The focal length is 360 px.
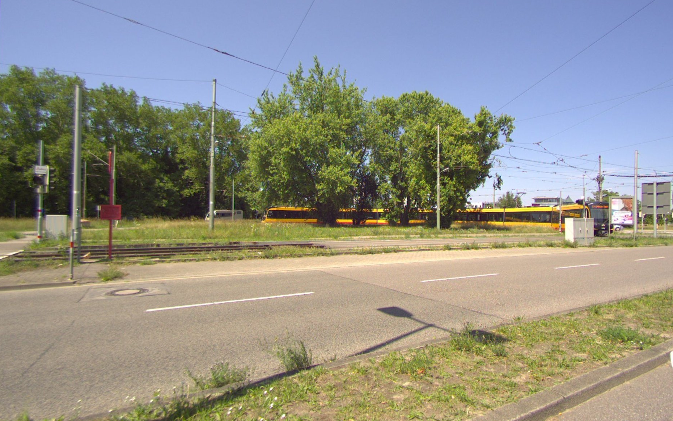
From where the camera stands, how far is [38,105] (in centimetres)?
5338

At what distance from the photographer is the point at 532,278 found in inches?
349

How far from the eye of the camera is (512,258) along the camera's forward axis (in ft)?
44.3

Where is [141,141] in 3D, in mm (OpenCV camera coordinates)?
(-37787, -12890, 69742)

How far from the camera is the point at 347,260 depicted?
41.2 feet

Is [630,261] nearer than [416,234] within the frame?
Yes

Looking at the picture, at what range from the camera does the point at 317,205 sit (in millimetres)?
48914

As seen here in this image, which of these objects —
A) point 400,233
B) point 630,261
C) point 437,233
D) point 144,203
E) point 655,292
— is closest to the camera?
point 655,292

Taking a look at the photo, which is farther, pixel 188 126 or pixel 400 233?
pixel 188 126

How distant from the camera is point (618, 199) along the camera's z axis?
82.5 feet

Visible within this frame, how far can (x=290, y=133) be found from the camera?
41.3 m

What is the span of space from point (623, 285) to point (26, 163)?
2144 cm

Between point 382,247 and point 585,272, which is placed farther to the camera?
point 382,247

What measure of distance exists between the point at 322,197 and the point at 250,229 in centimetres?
1768

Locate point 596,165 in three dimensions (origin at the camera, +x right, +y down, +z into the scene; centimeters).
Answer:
(3917, -654, 5301)

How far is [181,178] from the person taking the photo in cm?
7225

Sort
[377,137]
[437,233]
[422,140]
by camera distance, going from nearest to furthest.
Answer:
[437,233] → [422,140] → [377,137]

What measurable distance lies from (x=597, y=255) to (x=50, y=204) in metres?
69.2

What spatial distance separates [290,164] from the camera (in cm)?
4325

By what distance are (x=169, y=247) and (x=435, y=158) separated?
27.7 metres

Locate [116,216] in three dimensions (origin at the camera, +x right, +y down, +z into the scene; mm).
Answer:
(-6625, 170, 10858)

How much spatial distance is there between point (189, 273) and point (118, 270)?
1738 mm

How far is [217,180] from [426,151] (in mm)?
52685
